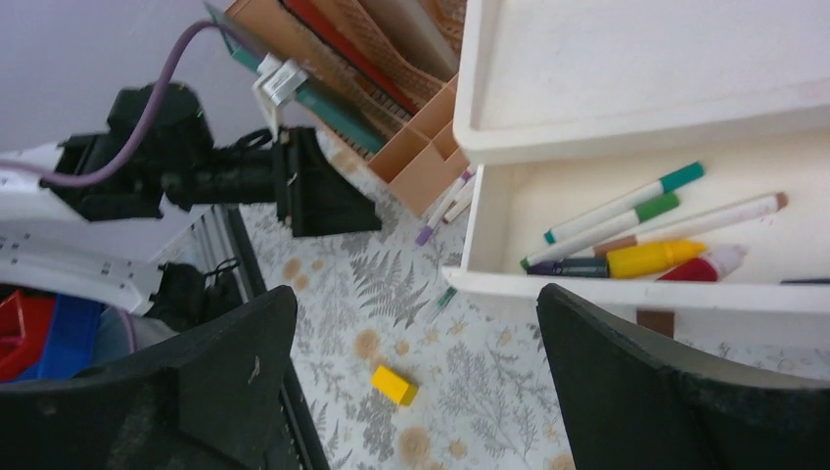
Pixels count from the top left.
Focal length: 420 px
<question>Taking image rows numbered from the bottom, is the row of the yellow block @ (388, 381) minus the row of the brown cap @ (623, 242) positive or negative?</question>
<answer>negative</answer>
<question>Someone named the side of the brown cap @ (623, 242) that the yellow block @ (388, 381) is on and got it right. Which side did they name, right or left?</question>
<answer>left</answer>
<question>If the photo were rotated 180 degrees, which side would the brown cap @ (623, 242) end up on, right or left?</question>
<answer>left</answer>
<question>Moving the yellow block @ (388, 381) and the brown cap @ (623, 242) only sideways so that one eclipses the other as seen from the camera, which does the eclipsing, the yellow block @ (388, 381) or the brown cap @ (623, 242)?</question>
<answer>the brown cap</answer>
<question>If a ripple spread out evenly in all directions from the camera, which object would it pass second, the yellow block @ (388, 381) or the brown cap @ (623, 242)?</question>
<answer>the yellow block</answer>
